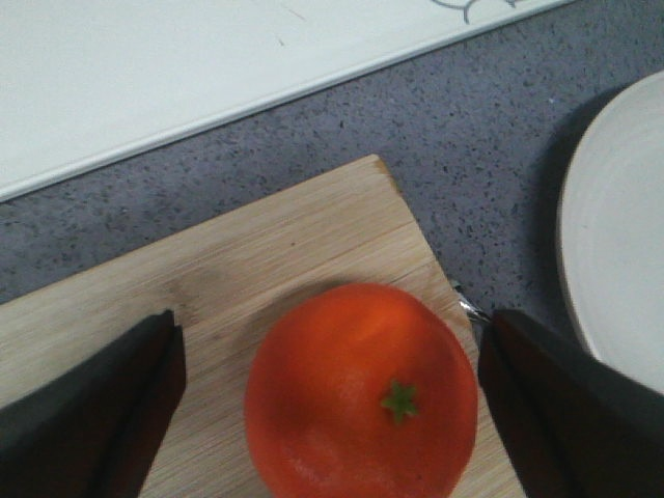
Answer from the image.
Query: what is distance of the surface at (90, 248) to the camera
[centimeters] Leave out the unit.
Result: 20
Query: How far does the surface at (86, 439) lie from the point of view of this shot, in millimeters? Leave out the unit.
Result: 74
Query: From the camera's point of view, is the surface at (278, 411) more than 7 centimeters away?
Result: yes
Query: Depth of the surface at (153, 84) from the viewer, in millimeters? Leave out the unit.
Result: 225
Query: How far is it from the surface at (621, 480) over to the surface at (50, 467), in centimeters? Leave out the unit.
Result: 7
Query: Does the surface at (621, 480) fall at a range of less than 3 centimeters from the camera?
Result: no
